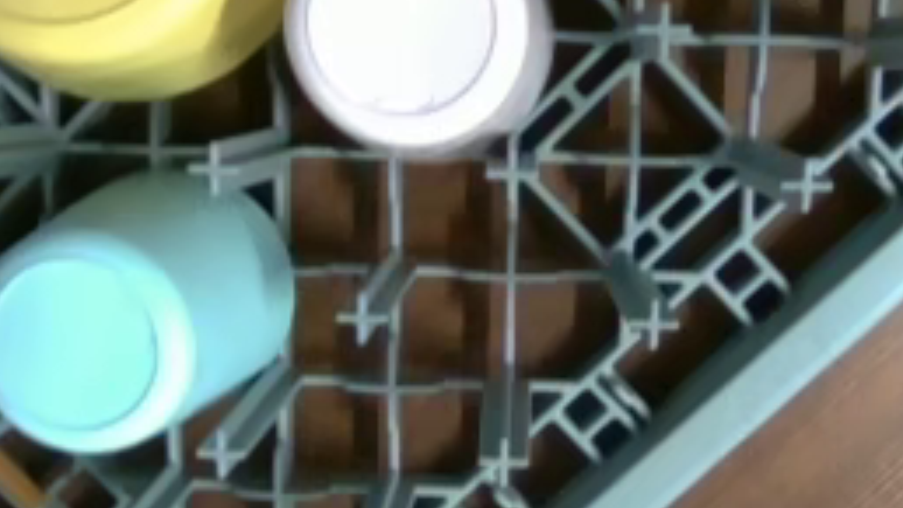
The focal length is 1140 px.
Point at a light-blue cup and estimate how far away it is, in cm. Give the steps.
Pixel: (131, 313)
Opposite edges: (65, 211), (197, 409)
Apparent span = √((197 − 65)² + (409 − 211)²) = 238 px
Physical span ≈ 6.0 cm
Distance = focal length × physical span ÷ apparent span = 1140 × 6.0 ÷ 238 = 28.7 cm
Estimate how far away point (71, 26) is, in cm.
28.1
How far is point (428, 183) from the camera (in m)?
0.371
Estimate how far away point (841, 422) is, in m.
0.390
